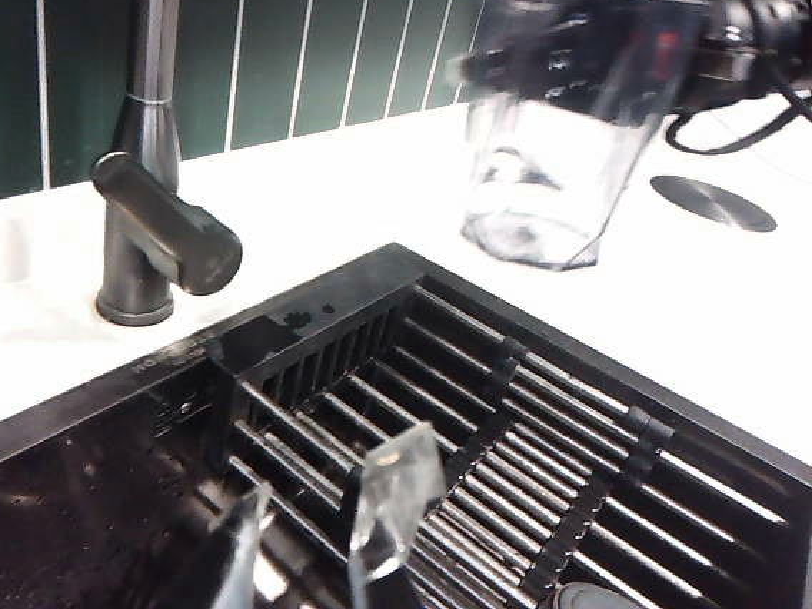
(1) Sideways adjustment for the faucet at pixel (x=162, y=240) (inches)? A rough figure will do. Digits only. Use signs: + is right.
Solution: -4
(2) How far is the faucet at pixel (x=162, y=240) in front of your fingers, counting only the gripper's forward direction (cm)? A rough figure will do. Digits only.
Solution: 22
